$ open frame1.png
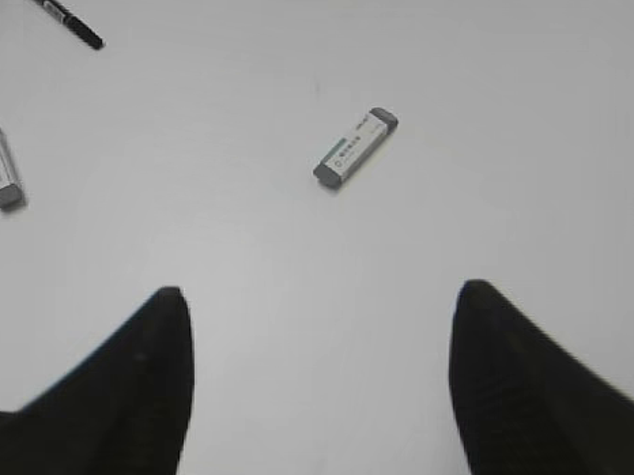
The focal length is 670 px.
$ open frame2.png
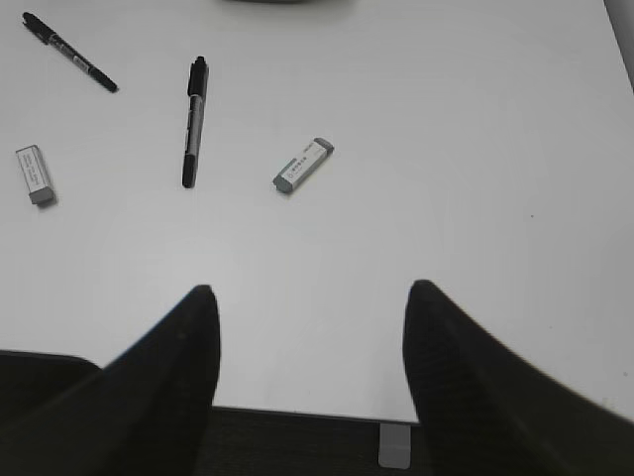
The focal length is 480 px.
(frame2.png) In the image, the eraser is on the left.
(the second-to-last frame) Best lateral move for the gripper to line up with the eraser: left.
